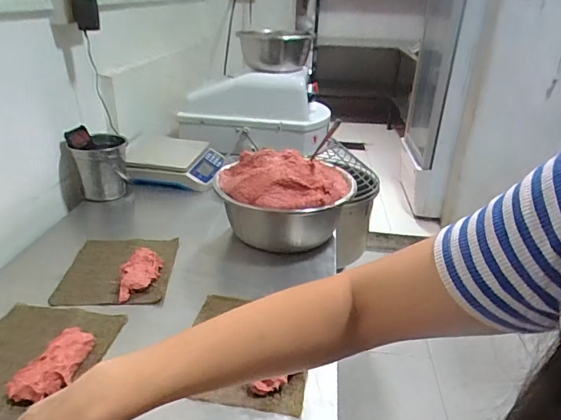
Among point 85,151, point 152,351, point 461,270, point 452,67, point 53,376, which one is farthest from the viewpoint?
point 452,67

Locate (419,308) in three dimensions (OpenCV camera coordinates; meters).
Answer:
(0.103, 0.073, 0.321)

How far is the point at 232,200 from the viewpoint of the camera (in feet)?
2.658

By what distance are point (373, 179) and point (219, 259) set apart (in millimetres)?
948

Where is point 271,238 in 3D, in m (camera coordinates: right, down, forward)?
(-0.018, 0.055, 0.843)

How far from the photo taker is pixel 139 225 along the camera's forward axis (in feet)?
3.380

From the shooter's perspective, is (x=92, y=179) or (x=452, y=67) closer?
(x=92, y=179)

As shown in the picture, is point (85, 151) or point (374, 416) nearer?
point (85, 151)

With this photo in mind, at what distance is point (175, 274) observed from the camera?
776 mm

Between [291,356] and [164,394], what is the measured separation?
3.87 inches

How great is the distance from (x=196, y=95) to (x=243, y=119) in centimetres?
18.5

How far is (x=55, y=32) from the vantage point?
1.013 metres

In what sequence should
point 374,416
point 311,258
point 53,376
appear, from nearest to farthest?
point 53,376, point 311,258, point 374,416

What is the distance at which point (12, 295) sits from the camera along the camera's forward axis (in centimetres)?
69.4

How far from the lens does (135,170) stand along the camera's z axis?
1110mm

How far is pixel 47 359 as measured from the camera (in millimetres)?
563

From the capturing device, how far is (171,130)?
1.561 metres

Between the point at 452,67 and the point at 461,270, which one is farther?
the point at 452,67

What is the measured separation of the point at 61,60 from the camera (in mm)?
1042

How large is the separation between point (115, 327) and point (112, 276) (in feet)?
0.452

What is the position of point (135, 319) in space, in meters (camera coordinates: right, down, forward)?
(-0.224, 0.169, 0.664)

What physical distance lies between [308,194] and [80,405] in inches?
22.00

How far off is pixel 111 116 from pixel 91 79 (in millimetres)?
150
